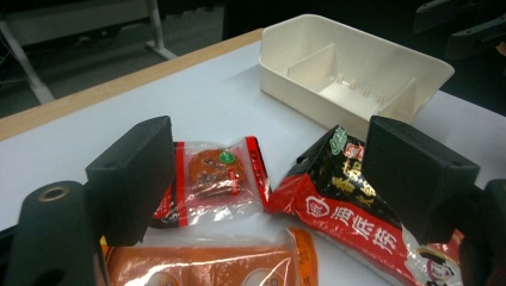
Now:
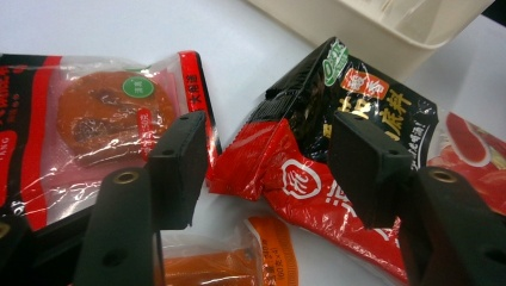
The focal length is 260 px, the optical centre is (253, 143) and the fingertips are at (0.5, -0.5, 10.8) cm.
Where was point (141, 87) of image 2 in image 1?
[228, 157]
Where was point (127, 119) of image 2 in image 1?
[223, 174]
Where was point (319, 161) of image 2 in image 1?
[328, 198]
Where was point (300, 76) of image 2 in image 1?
[316, 149]
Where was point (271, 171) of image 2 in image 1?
[300, 200]
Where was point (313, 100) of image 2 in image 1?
[324, 163]
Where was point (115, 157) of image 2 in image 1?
[219, 192]
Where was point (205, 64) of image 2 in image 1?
[260, 143]
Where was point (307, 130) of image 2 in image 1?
[321, 180]
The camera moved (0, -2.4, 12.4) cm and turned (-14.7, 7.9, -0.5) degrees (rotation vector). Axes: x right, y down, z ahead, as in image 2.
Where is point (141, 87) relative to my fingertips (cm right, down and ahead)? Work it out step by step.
In image 1: (228, 157)
Lens distortion: small
With the camera's turn undone = (228, 157) rotated by (14.7, -7.9, 0.5) degrees = (190, 89)
Disparity in x = 190 - 141 = 49 px
Pixels from centre = 190 - 253 = -63 px
Depth = (focal length * move right - pixels from centre * move ahead) / disparity = (260 * 0 - (-63) * 12.4) / 49 = (0 - (-781.2)) / 49 = 781.2 / 49 = 15.9 cm
Right of the camera = (x - centre x) * depth / focal length = (141 - 253) * 15.9 / 260 = -6.8 cm
Down from the camera = (y - centre y) * depth / focal length = (87 - 143) * 15.9 / 260 = -3.4 cm
Offset = (right, down, depth) - fingertips = (-6.8, -3.4, 15.9) - (0.5, -0.5, 10.8) = (-7.3, -2.9, 5.1) cm
Between the fingers? no
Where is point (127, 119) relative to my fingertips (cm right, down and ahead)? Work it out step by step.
In image 1: (223, 174)
Lens distortion: small
With the camera's turn undone = (223, 174) rotated by (14.7, -7.9, 0.5) degrees = (186, 106)
Disparity in x = 186 - 127 = 59 px
Pixels from centre = 186 - 253 = -67 px
Depth = (focal length * move right - pixels from centre * move ahead) / disparity = (260 * 0 - (-67) * 12.4) / 59 = (0 - (-830.8)) / 59 = 830.8 / 59 = 14.1 cm
Right of the camera = (x - centre x) * depth / focal length = (127 - 253) * 14.1 / 260 = -6.8 cm
Down from the camera = (y - centre y) * depth / focal length = (119 - 143) * 14.1 / 260 = -1.3 cm
Offset = (right, down, depth) - fingertips = (-6.8, -1.3, 14.1) - (0.5, -0.5, 10.8) = (-7.3, -0.8, 3.3) cm
Between the fingers? no
